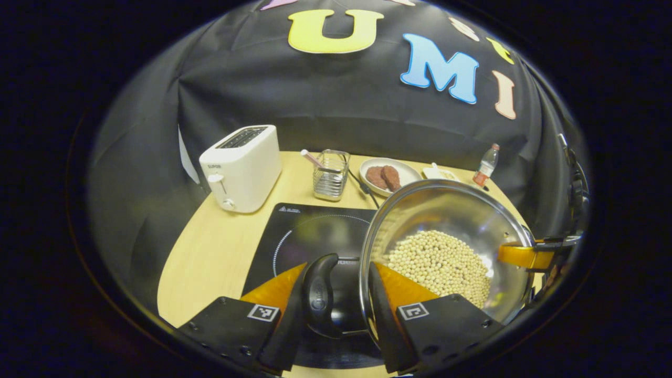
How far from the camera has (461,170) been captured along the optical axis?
25.90 inches

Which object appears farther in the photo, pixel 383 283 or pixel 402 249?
pixel 402 249

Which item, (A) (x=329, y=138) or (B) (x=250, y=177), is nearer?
(B) (x=250, y=177)

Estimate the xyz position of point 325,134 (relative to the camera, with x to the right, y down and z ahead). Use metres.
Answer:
(-0.041, -0.257, 0.619)

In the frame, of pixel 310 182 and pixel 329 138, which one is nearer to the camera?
pixel 310 182

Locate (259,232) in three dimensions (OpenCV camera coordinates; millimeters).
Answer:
(-177, 105, 345)

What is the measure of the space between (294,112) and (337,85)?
7.63 inches

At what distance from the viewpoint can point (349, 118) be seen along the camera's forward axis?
0.569 metres

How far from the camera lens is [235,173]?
11.85 inches

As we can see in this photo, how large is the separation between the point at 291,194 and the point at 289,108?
37.2 cm

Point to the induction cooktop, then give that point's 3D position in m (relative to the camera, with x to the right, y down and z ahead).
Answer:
(304, 235), at (-0.057, 0.090, 0.292)

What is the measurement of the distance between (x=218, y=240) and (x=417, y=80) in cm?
83.3

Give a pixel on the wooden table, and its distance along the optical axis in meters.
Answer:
(215, 252), 0.279 meters

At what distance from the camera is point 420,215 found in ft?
0.715

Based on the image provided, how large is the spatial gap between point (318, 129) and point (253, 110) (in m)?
0.284

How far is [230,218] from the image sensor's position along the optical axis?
0.367 m

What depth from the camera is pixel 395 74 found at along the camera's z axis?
42.5cm

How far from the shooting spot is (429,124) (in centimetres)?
55.5

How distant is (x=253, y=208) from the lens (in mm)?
380

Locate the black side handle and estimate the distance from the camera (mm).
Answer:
(319,296), 90 mm
